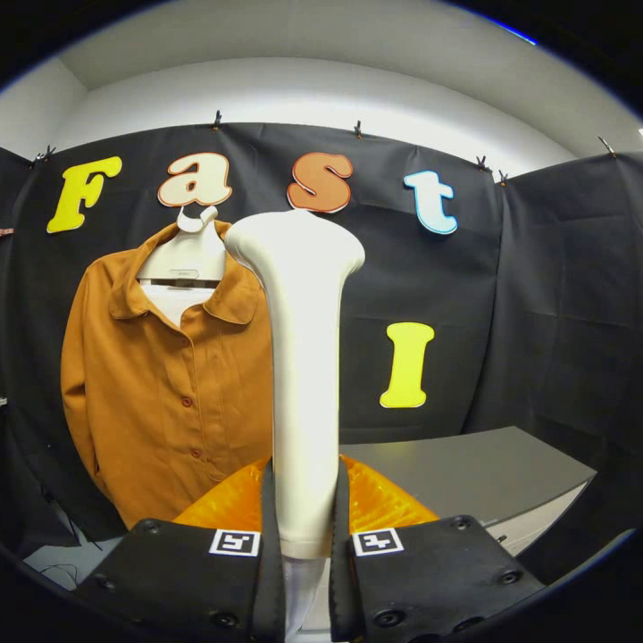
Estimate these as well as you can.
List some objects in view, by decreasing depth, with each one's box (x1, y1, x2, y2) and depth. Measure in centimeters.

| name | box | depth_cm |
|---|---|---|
| yellow letter | [380, 322, 435, 408] | 86.3 |
| yellow letter | [158, 153, 232, 207] | 72.6 |
| white clothes hanger | [137, 205, 227, 328] | 38.8 |
| brown button-up shirt | [61, 224, 272, 529] | 38.1 |

